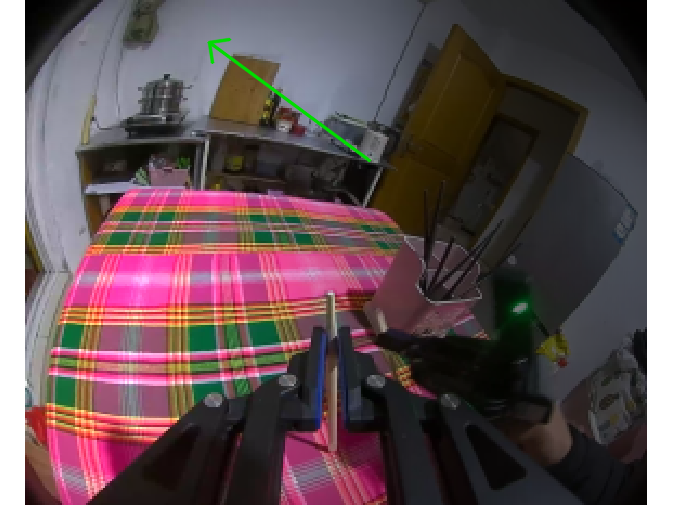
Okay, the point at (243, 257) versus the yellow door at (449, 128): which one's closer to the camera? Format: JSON {"value": "point at (243, 257)"}
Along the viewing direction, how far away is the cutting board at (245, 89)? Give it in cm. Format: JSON {"value_cm": 104.6}
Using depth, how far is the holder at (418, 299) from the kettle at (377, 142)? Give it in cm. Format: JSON {"value_cm": 122.5}
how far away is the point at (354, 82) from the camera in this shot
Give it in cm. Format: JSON {"value_cm": 126.8}
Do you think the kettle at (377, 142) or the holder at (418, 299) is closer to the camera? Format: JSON {"value": "holder"}
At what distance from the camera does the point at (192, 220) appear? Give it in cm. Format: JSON {"value_cm": 39.6}
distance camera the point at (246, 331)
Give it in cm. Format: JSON {"value_cm": 27.9}
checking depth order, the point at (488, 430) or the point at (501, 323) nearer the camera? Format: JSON {"value": "point at (488, 430)"}
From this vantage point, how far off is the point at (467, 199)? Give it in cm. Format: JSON {"value_cm": 331.7}
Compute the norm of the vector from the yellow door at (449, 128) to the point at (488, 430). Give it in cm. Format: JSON {"value_cm": 190.2}
